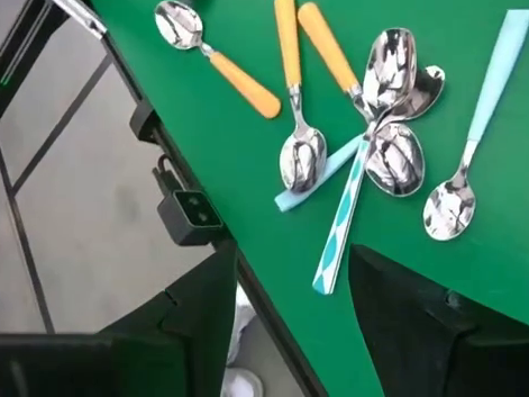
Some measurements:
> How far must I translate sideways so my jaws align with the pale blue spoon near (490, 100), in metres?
0.142 m right
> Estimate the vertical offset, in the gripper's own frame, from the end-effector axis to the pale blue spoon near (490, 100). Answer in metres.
0.031 m up
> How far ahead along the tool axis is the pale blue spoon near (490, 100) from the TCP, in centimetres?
14.8 cm
